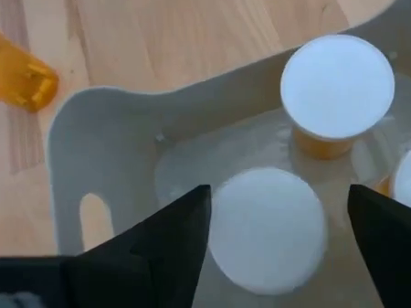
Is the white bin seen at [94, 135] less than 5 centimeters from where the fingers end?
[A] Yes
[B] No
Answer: [B] No
